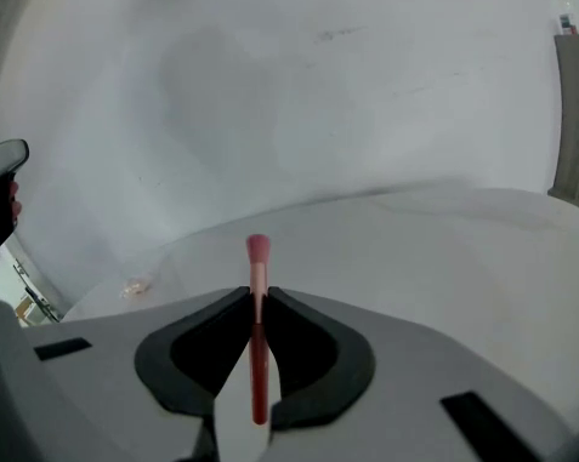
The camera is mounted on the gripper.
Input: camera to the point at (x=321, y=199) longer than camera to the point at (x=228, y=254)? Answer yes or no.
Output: yes
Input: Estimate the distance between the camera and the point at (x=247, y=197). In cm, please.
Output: 42.6 cm
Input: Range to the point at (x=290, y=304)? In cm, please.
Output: 9.1 cm
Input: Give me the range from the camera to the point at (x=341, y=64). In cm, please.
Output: 26.0 cm
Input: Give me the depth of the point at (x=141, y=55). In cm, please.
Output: 20.7 cm
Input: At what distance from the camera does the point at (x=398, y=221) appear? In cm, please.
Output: 31.1 cm
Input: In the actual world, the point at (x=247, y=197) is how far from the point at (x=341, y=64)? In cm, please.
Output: 34.9 cm
